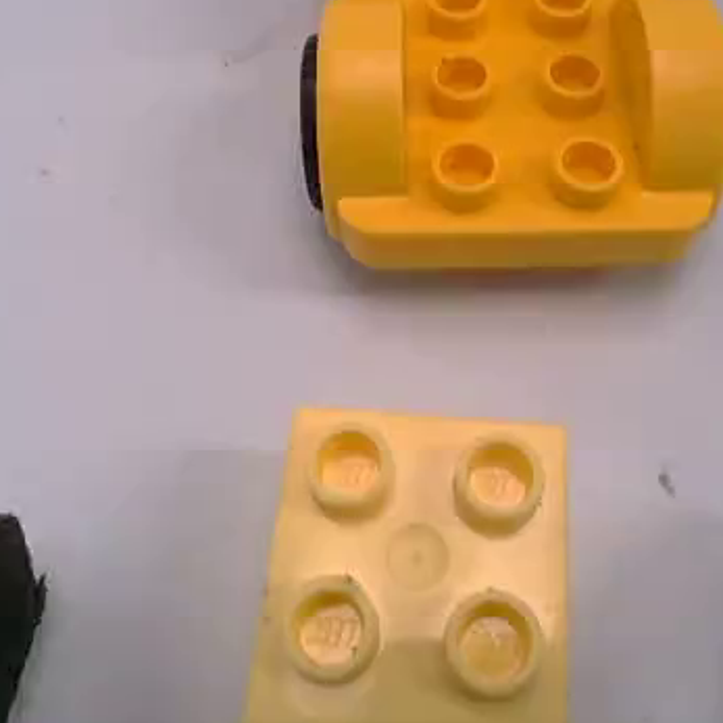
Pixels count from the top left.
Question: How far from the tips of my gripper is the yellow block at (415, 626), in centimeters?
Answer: 1.2 cm.

